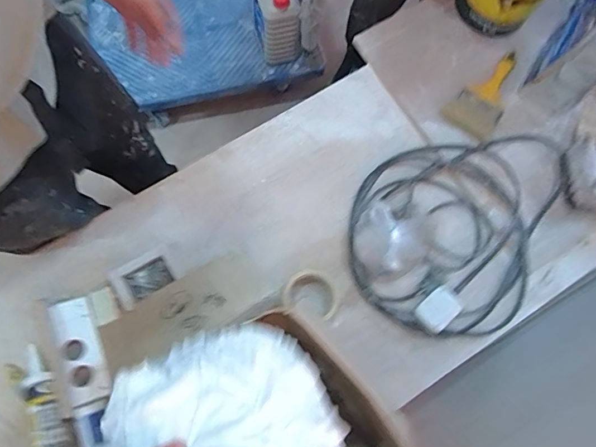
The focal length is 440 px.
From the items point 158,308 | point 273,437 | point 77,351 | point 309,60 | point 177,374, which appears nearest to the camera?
point 273,437

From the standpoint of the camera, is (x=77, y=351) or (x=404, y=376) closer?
(x=77, y=351)

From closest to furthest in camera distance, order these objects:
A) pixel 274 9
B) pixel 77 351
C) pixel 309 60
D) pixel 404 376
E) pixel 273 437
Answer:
1. pixel 273 437
2. pixel 77 351
3. pixel 404 376
4. pixel 274 9
5. pixel 309 60

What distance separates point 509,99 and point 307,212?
0.502m

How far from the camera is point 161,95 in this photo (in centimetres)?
131.0

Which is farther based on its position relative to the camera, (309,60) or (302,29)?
(309,60)

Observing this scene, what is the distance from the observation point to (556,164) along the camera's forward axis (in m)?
0.898

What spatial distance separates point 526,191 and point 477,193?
0.097 meters

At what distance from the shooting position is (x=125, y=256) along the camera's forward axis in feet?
2.782

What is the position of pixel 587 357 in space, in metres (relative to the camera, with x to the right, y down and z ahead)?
(0.803, 0.372, 1.285)

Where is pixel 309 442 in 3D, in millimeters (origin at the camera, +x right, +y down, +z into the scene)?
(8, 157, 324)

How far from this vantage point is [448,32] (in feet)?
3.192

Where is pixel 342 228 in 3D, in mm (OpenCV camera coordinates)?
(87, 9, 883)

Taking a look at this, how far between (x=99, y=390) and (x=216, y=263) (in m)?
0.376

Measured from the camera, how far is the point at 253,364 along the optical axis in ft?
1.167

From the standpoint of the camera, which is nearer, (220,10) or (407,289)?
(407,289)

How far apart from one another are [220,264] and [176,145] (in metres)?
0.878

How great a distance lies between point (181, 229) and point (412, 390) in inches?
20.98

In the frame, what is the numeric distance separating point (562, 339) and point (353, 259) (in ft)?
2.895

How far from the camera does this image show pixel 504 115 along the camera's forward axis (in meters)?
0.949

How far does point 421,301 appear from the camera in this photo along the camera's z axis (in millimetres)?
845

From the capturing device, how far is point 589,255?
888mm

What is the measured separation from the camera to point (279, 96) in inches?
56.15
